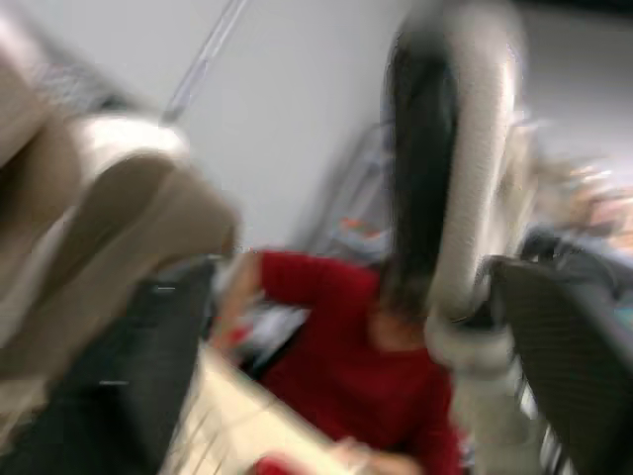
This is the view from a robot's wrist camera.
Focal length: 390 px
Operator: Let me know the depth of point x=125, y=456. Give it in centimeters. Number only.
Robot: 6.3
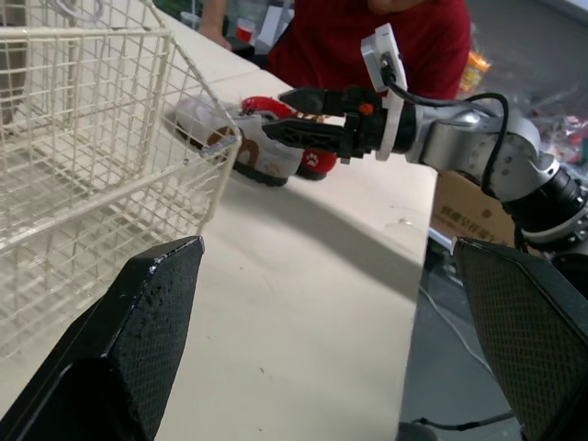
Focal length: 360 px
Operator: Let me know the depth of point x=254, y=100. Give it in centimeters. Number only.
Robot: 46.4
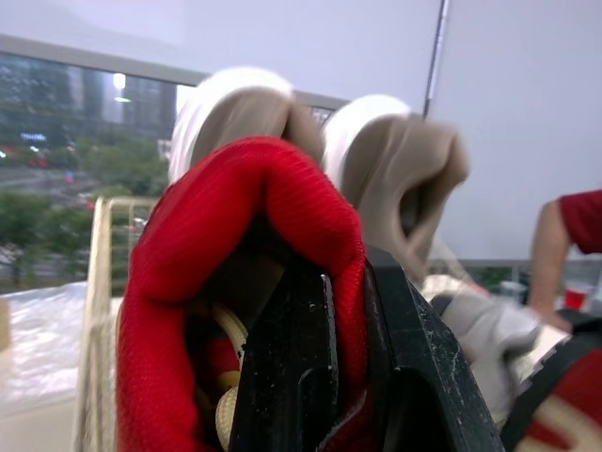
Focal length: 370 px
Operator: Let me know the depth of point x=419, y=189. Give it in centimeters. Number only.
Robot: 23.6
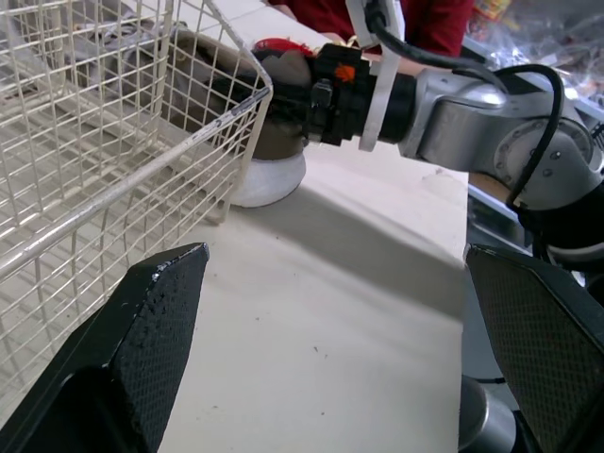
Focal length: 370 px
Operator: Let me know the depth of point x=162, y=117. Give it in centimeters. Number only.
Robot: 24.3
